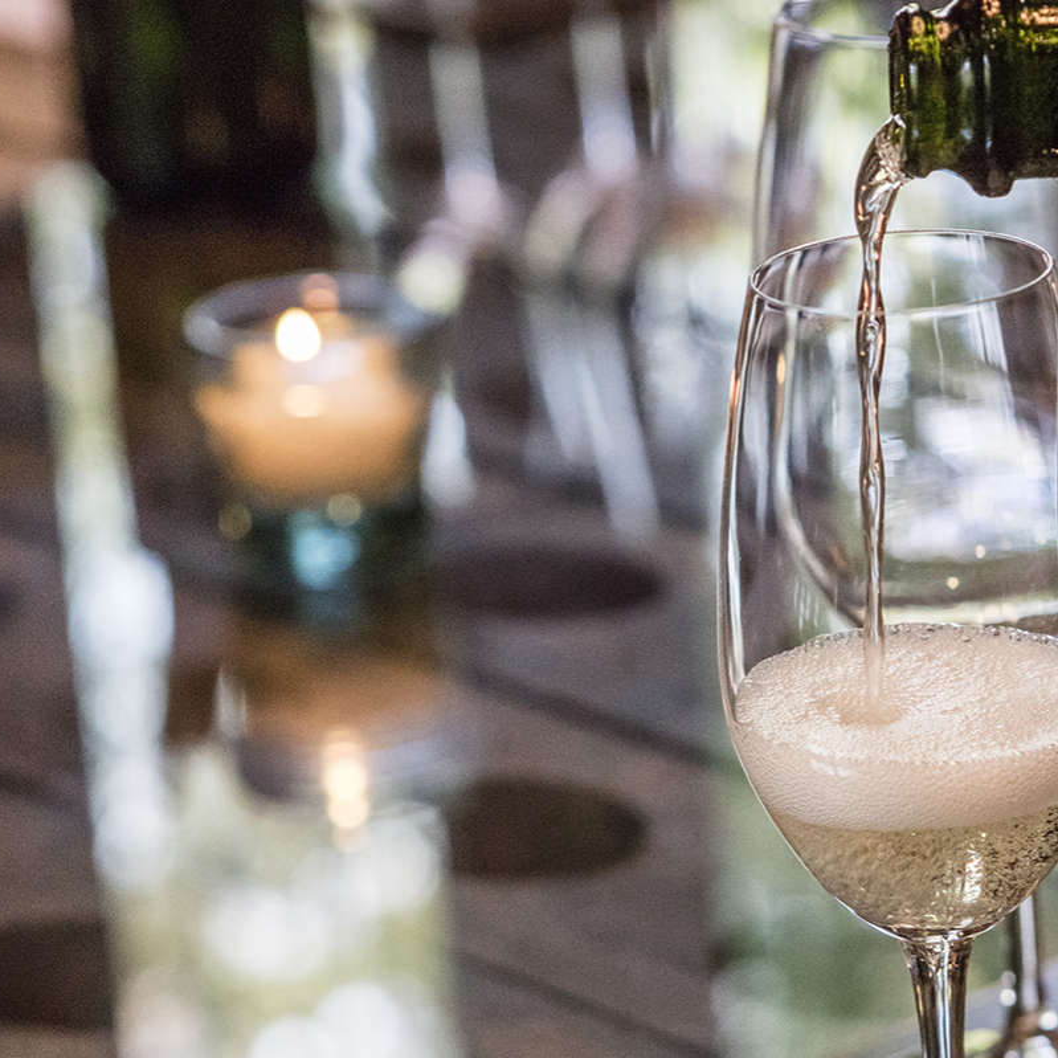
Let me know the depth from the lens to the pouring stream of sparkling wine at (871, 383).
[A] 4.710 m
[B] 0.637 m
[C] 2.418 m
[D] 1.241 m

[B]

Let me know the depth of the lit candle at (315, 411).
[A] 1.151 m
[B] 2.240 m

[A]

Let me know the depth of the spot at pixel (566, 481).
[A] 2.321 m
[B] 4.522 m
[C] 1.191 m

[C]

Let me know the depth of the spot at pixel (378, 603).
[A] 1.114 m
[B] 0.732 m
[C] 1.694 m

[A]

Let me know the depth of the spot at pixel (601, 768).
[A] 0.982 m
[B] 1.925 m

[A]

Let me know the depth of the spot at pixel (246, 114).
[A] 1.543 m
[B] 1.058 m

[A]

